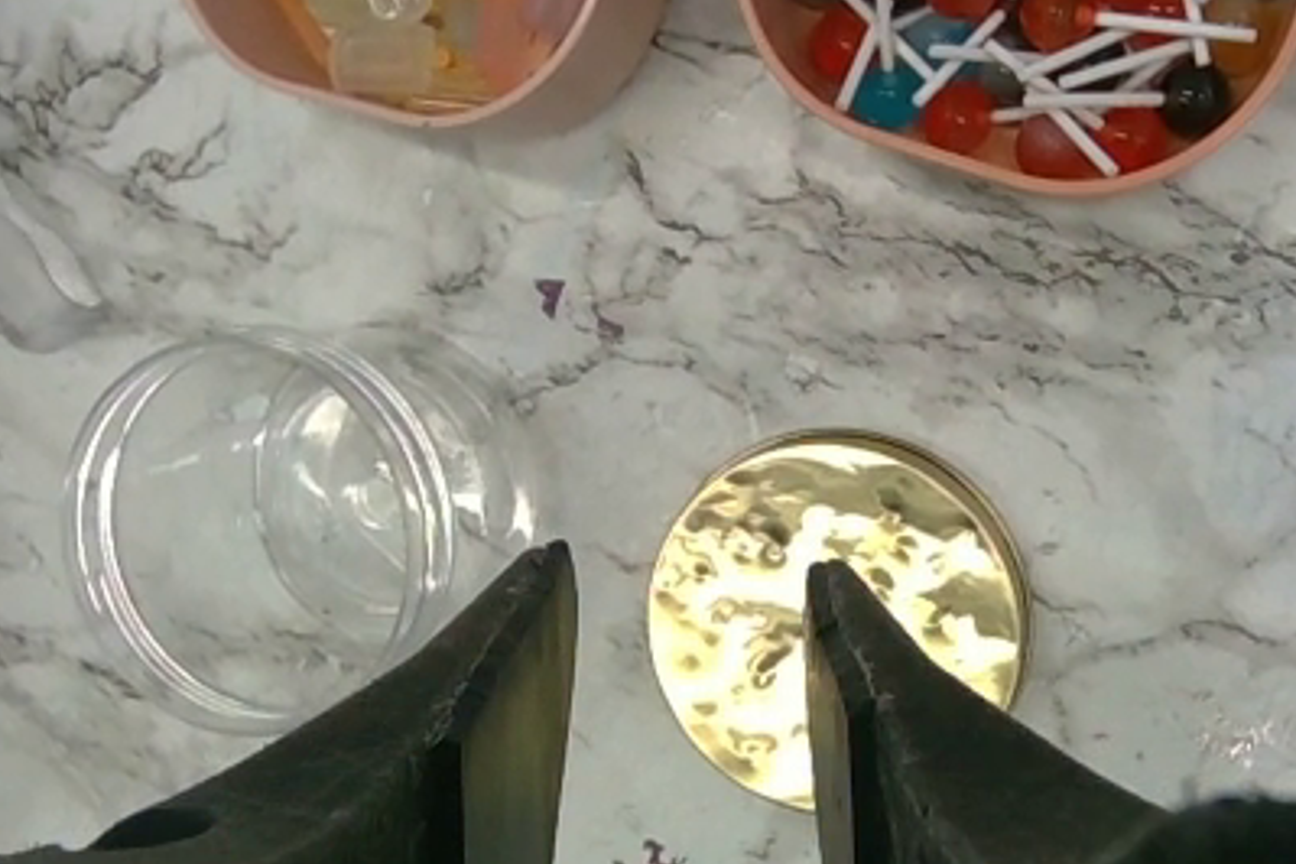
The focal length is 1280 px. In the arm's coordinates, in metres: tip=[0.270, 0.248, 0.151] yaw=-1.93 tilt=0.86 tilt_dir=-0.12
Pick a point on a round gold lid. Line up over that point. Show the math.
Round gold lid: pixel (742, 609)
Spot straight below the gripper: (871, 485)
Offset right in the picture: about -0.029 m
Offset up in the picture: about -0.028 m
Picture right, in the arm's axes = (cos(yaw), sin(yaw)) = (cos(-1.93), sin(-1.93)) = (-0.352, -0.936)
Picture up, in the arm's axes = (-sin(yaw), cos(yaw)) = (0.936, -0.352)
Move = offset right * picture right + offset up * picture up = -0.029 * (-0.352, -0.936) + (-0.028) * (0.936, -0.352) = (-0.016, 0.037) m
New position = tip + move = (0.270, 0.248) + (-0.016, 0.037) = (0.254, 0.285) m
Length of the move = sqrt((-0.016)^2 + 0.037^2) = 0.040 m
Lined up before the move (within 0.02 m)? 0.040 >= 0.02, so no
